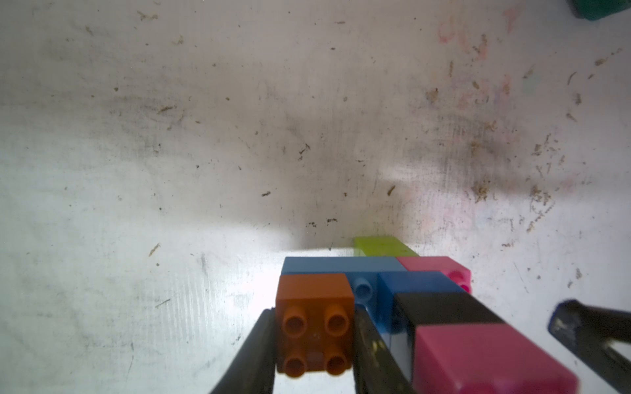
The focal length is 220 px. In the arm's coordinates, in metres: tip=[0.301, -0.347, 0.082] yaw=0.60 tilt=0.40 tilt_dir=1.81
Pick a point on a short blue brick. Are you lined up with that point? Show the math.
Short blue brick: at (364, 275)
Where the gripper would land: (314, 321)
Error right in the picture ≈ 0.029 m
Error up in the picture ≈ 0.009 m
Picture right, in the arm's axes = (cos(yaw), sin(yaw)) = (cos(0.60), sin(0.60)) = (0.825, 0.565)
Picture up, in the arm's axes = (-sin(yaw), cos(yaw)) = (-0.565, 0.825)
Move = error right * picture right + error up * picture up = 0.029 * (0.825, 0.565) + 0.009 * (-0.565, 0.825) = (0.019, 0.024) m
Target = tip + move = (0.301, -0.347) + (0.019, 0.024) = (0.320, -0.323) m
Distance to move = sqrt(0.019^2 + 0.024^2) = 0.031 m
Lined up (within 0.02 m)? 0.031 >= 0.02, so no
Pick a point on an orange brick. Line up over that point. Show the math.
Orange brick: at (314, 297)
Where the gripper would land: (314, 321)
Error right in the picture ≈ -0.002 m
Error up in the picture ≈ 0.013 m
Picture right, in the arm's axes = (cos(yaw), sin(yaw)) = (cos(0.60), sin(0.60)) = (0.825, 0.565)
Picture up, in the arm's axes = (-sin(yaw), cos(yaw)) = (-0.565, 0.825)
Move = error right * picture right + error up * picture up = -0.002 * (0.825, 0.565) + 0.013 * (-0.565, 0.825) = (-0.009, 0.010) m
Target = tip + move = (0.301, -0.347) + (-0.009, 0.010) = (0.292, -0.337) m
Distance to move = sqrt((-0.009)^2 + 0.010^2) = 0.013 m
Lined up already (within 0.02 m)? 0.013 < 0.02, so yes
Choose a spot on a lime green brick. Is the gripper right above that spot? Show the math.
Lime green brick: at (373, 247)
Where the gripper would land: (314, 321)
Error right in the picture ≈ 0.049 m
Error up in the picture ≈ 0.011 m
Picture right, in the arm's axes = (cos(yaw), sin(yaw)) = (cos(0.60), sin(0.60)) = (0.825, 0.565)
Picture up, in the arm's axes = (-sin(yaw), cos(yaw)) = (-0.565, 0.825)
Move = error right * picture right + error up * picture up = 0.049 * (0.825, 0.565) + 0.011 * (-0.565, 0.825) = (0.034, 0.037) m
Target = tip + move = (0.301, -0.347) + (0.034, 0.037) = (0.335, -0.310) m
Distance to move = sqrt(0.034^2 + 0.037^2) = 0.050 m
Lined up (within 0.02 m)? 0.050 >= 0.02, so no
